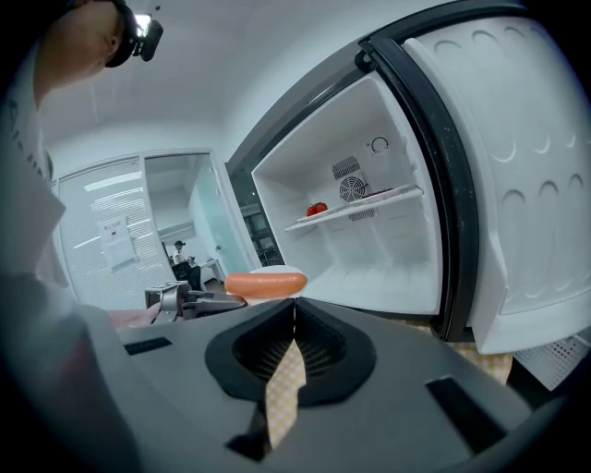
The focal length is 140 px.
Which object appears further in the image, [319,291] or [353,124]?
[319,291]

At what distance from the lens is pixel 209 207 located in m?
1.953

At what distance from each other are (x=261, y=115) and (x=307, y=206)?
1275mm

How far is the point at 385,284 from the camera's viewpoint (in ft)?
0.947

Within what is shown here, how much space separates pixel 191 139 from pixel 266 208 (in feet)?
6.408

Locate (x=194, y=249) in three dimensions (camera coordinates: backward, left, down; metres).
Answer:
(-2.723, 2.308, 0.357)

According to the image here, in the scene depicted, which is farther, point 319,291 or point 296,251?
point 296,251

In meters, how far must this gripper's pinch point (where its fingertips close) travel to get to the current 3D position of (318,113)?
0.268

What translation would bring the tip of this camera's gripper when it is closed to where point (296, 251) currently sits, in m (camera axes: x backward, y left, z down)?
(-0.325, -0.007, 0.002)

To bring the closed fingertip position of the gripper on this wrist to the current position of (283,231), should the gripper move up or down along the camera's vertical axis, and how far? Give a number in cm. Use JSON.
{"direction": "up", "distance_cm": 6.1}

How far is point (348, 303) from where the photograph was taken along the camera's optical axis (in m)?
0.284

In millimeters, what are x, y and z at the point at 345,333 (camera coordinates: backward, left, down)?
(-60, -25, 50)

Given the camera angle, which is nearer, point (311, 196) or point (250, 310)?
point (250, 310)

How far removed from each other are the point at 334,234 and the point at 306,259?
5.46 inches

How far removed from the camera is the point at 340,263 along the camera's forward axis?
0.501m

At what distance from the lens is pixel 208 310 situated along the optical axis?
17.8 cm

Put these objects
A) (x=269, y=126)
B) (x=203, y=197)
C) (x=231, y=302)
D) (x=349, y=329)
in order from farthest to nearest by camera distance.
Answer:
(x=203, y=197) > (x=269, y=126) > (x=231, y=302) > (x=349, y=329)

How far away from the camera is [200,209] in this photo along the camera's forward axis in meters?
2.246

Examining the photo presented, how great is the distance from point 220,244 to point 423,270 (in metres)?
2.425

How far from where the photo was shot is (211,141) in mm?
1521

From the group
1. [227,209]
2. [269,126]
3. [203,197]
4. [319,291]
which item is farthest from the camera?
[203,197]

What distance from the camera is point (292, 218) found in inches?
17.19

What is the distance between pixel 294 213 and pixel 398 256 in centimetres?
34.5

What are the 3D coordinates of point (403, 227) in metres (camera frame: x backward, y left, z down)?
(-0.328, -0.290, -0.017)

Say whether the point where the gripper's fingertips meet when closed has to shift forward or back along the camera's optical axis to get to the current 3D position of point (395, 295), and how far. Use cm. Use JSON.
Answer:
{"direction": "forward", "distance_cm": 13.4}

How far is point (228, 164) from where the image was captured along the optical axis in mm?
1707

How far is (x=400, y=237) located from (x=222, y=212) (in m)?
1.913
